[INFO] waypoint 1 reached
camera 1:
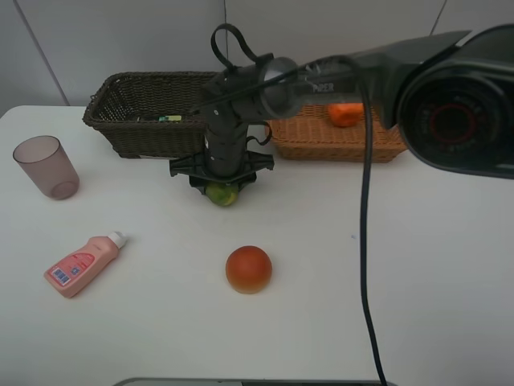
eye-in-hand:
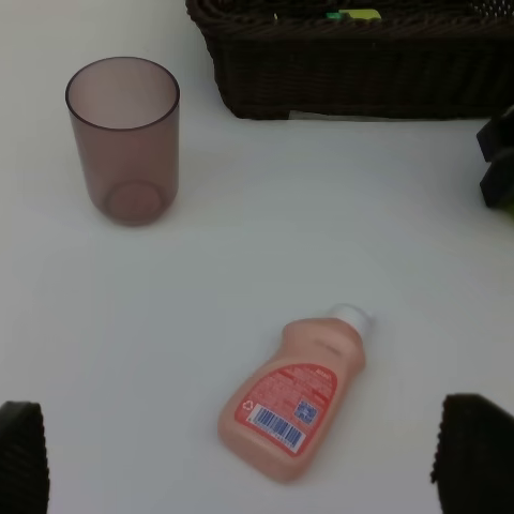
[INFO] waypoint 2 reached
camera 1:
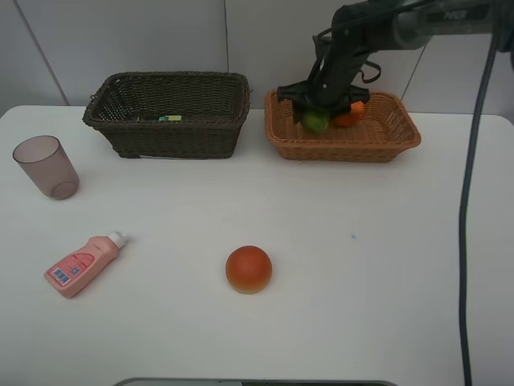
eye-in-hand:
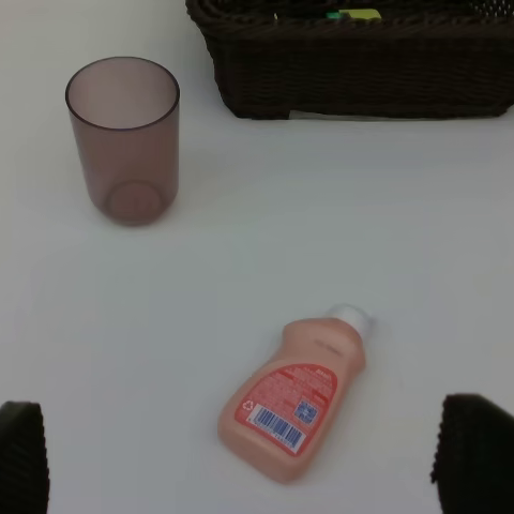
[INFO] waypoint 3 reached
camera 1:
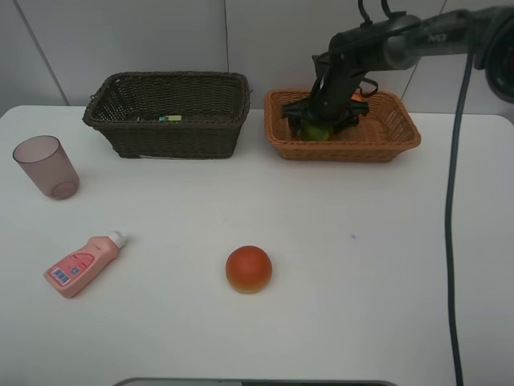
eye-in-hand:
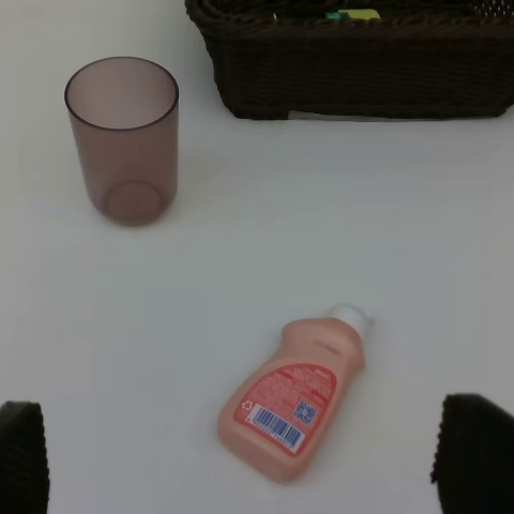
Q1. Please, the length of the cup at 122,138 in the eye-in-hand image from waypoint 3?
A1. Maybe 4.4 in.

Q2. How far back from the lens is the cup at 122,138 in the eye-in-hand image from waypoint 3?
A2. It's roughly 15.1 in from the lens.

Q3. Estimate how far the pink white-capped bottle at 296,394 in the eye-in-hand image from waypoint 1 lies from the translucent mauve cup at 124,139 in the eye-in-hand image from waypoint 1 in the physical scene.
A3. approx 7.0 in

